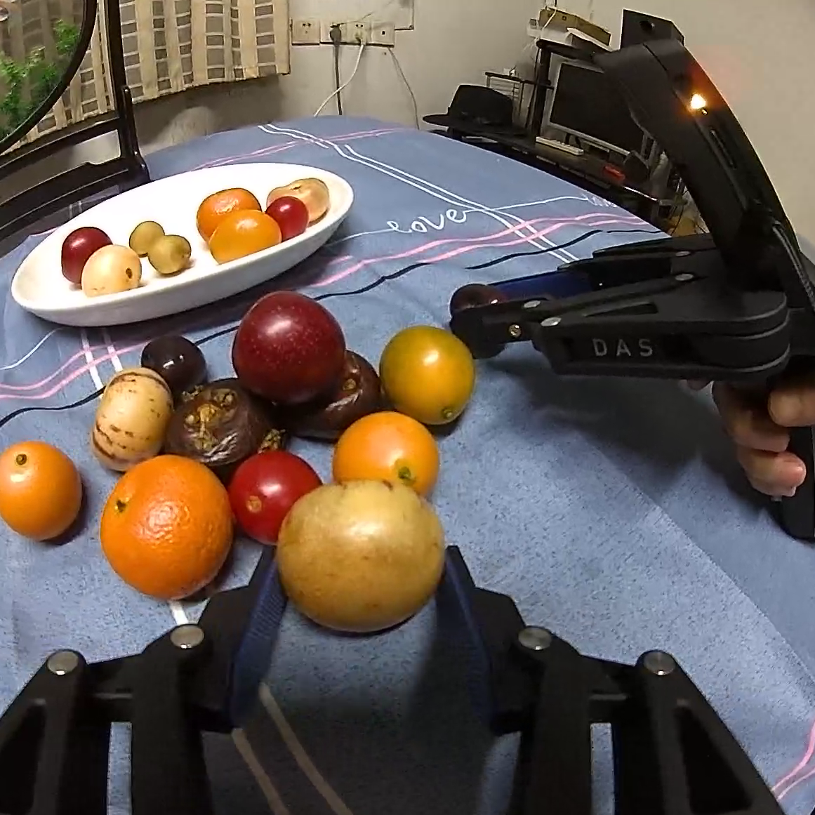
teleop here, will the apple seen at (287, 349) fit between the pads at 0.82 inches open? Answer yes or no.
no

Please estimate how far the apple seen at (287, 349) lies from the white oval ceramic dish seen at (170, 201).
Looks like 12.2 inches.

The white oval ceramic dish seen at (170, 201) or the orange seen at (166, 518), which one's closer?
The closer one is the orange.

